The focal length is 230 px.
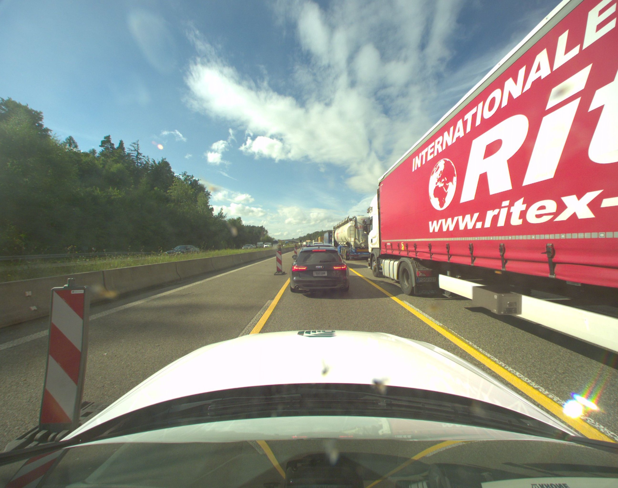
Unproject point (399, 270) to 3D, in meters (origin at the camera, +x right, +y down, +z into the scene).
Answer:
(2.77, 0.88, 7.48)

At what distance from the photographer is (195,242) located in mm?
53718

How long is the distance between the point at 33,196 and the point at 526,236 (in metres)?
34.7

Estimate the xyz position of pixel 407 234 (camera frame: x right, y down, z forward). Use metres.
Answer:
(2.62, -0.23, 6.47)

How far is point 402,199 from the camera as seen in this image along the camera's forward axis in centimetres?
674

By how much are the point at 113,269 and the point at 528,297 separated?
36.5 feet

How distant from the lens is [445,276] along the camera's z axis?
5.93 metres

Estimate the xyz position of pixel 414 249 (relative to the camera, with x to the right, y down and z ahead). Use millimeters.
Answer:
(2649, 166, 6071)

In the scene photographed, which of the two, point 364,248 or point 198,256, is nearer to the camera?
point 198,256

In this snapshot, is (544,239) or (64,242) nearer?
(544,239)

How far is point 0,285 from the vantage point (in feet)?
14.9

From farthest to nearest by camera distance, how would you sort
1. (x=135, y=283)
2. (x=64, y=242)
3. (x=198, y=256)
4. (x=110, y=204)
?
(x=110, y=204) → (x=64, y=242) → (x=198, y=256) → (x=135, y=283)

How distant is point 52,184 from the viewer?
84.1 feet

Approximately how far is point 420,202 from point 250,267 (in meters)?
12.1

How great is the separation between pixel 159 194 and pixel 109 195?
37.5 ft

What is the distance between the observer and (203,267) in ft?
41.4

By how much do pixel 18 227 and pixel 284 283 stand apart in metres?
28.8

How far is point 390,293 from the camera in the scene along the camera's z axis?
6769 mm

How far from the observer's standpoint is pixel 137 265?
860 centimetres

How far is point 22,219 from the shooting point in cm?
2153

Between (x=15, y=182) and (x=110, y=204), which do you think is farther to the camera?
(x=110, y=204)

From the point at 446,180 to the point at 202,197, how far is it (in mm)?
62036

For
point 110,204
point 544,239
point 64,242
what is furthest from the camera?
point 110,204
